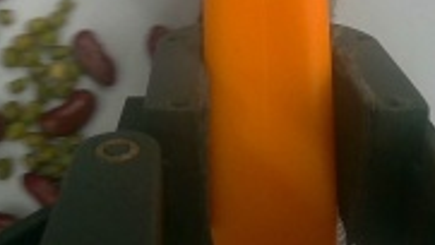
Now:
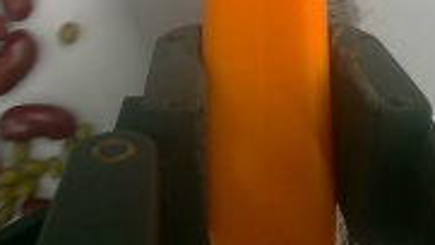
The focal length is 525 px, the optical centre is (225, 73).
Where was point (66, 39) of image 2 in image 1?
out of view
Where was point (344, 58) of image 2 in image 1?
on the gripper
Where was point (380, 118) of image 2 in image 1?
on the gripper
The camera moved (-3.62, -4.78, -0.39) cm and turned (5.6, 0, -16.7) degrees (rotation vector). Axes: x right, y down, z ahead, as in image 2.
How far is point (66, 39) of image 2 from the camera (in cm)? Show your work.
Match in image 1: out of view, so can't triangulate
Depth ≈ 12.6 cm
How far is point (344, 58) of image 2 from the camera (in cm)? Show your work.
Match in image 1: it moves with the camera, so can't triangulate
Depth ≈ 8.3 cm
